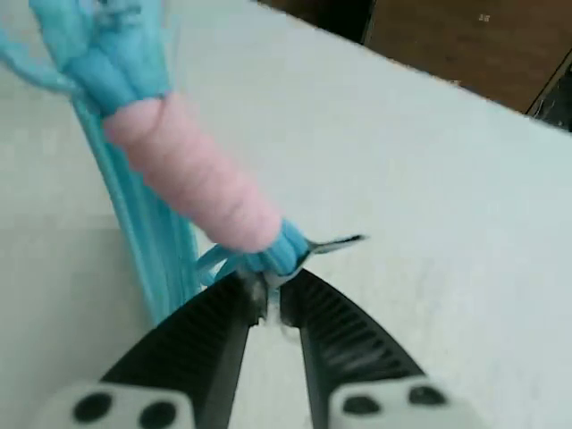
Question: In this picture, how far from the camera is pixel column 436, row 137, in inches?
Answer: Estimated at 15.7 inches.

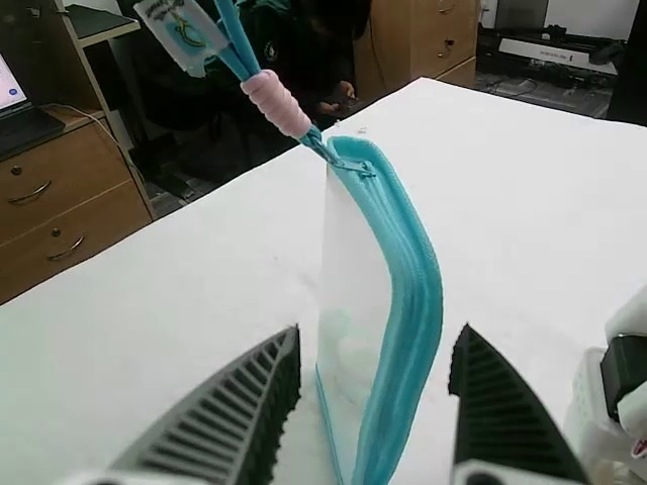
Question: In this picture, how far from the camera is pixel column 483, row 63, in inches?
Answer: Estimated at 76.0 inches.

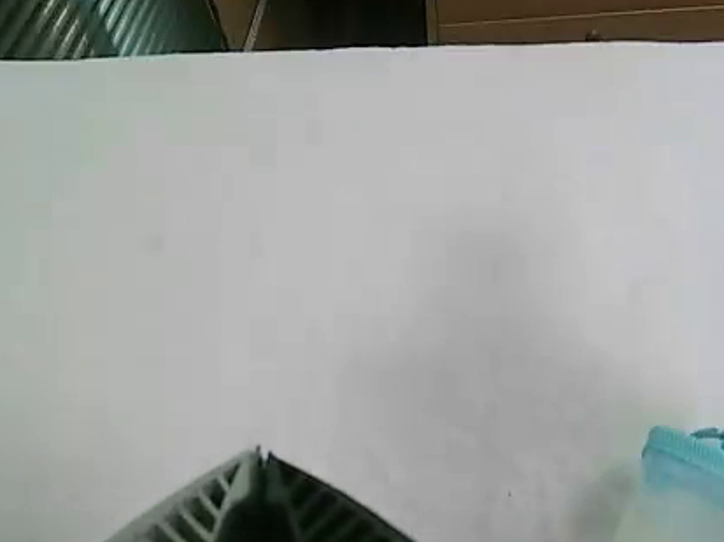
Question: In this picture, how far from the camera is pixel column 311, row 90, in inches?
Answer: Estimated at 19.4 inches.

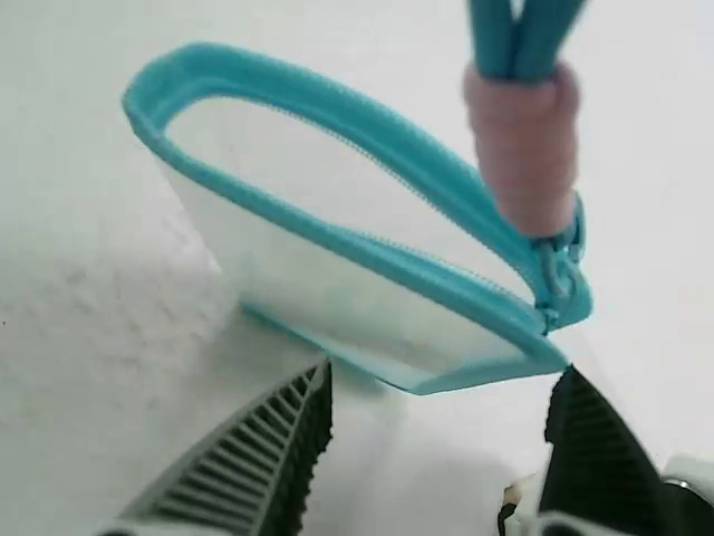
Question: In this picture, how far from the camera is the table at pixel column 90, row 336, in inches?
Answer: Estimated at 11.6 inches.

